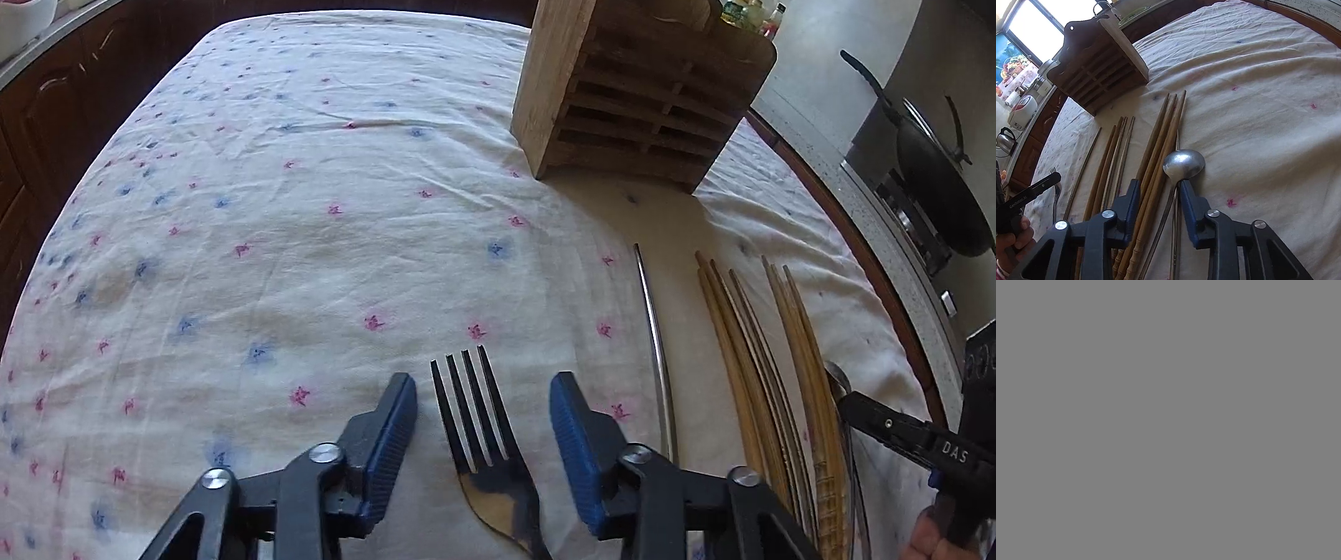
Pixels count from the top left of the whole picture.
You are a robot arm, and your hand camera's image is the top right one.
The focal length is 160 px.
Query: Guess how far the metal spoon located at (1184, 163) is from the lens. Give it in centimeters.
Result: 12.6 cm
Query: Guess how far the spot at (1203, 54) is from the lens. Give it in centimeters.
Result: 21.8 cm
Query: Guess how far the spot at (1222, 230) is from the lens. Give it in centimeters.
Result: 6.5 cm
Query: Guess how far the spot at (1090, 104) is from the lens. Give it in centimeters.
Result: 27.8 cm
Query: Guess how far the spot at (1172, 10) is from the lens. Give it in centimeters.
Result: 91.2 cm
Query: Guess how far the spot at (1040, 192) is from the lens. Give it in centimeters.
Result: 17.5 cm
